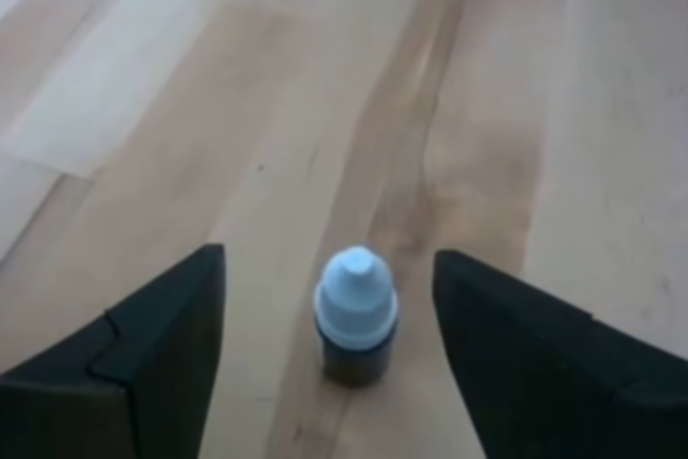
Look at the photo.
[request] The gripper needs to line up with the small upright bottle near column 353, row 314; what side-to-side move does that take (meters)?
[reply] Right by 0.004 meters
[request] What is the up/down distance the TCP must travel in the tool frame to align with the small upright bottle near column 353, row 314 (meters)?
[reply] Down by 0.009 meters
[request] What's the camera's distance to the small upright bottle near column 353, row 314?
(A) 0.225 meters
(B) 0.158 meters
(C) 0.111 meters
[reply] C
